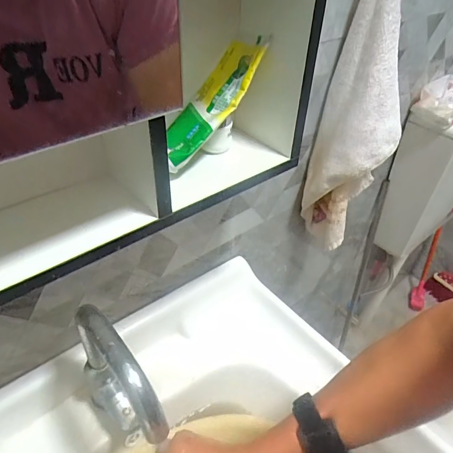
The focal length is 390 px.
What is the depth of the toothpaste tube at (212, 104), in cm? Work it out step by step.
Endpoints: (270, 36), (169, 171)
True size ≈ 18.6 cm
Size in pixels = √((270 - 169)² + (171 - 36)²) = 169 px
Distance from the camera = focal length × true size / size in pixels = 390 × 18.6 / 169 = 42.9 cm
